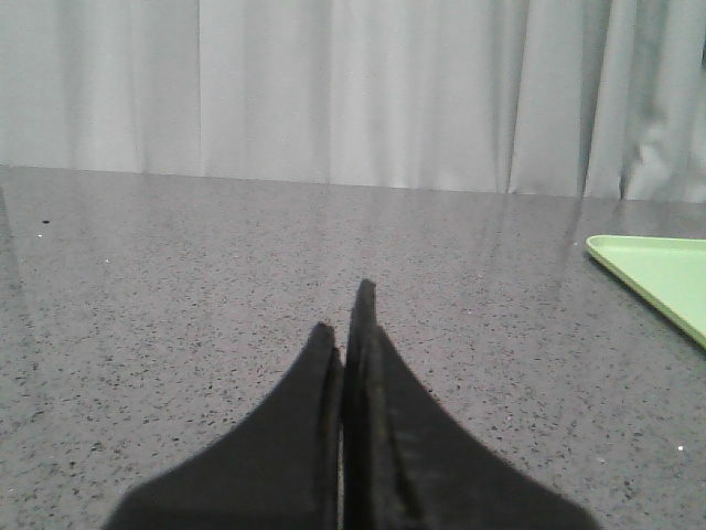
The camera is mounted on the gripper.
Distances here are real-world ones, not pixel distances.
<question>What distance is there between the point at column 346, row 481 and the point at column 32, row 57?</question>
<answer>0.838 metres</answer>
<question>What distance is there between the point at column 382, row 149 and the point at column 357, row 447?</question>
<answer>0.714 metres</answer>
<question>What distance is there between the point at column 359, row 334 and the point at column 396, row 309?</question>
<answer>0.285 metres</answer>
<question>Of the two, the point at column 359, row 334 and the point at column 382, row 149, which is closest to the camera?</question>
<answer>the point at column 359, row 334</answer>
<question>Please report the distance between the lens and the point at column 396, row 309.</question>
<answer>0.397 metres</answer>
